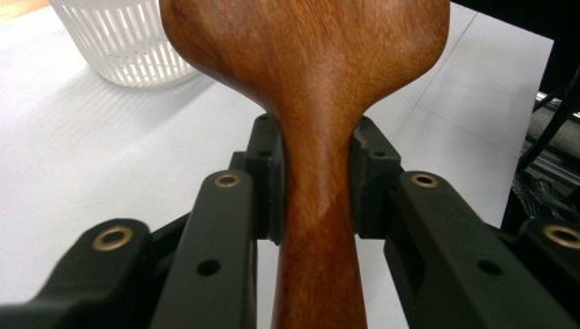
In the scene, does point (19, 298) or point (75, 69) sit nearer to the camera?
point (19, 298)

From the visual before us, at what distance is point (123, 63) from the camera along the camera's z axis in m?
0.251

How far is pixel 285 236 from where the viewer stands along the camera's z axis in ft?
0.284

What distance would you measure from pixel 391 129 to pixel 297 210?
0.228m

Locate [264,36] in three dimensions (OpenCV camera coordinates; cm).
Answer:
(-0.7, -3.7, 8.5)

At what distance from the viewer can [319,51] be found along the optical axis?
0.086 metres

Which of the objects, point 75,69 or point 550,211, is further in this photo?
point 550,211

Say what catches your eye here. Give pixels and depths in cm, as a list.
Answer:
- hairbrush (311,89): 8.9 cm

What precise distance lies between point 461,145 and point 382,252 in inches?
5.75

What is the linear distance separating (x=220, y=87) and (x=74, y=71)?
13.9 cm

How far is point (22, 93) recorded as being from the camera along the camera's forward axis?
26.0 centimetres

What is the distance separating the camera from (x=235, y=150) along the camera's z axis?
253mm

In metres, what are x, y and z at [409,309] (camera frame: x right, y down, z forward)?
(0.027, 0.033, 0.067)

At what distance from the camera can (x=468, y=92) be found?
33.3cm

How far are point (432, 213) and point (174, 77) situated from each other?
26.9 centimetres

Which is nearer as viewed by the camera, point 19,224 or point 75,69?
point 19,224

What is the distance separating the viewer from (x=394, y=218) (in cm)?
7.7

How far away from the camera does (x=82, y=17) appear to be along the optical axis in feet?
0.715
